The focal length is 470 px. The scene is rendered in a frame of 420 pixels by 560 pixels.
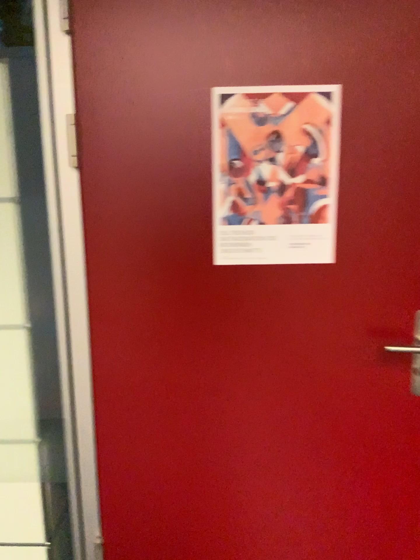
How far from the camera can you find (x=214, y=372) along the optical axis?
1237mm

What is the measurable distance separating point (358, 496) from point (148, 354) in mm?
709

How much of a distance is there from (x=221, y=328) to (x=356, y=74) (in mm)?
692

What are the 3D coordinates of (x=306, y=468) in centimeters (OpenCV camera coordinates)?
(27, 53, 128)

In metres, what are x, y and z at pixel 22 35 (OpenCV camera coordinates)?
(-0.58, -0.74, 1.44)

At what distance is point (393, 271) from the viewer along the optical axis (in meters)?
1.17

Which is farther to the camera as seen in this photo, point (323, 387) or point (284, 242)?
point (323, 387)

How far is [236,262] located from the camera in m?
1.16

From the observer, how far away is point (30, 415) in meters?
1.39

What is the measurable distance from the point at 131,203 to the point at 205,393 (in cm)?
53

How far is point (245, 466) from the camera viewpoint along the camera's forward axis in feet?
4.21

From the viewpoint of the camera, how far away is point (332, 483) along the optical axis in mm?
1294

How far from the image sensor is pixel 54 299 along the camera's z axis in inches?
47.0

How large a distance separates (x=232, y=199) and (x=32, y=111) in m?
1.90

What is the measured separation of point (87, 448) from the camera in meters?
1.27

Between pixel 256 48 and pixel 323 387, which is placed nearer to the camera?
pixel 256 48

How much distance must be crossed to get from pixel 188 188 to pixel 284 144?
0.25 m

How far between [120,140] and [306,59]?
1.56 ft

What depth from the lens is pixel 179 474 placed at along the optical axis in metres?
1.29

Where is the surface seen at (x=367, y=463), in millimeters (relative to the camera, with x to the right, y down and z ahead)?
(435, 521, 1284)
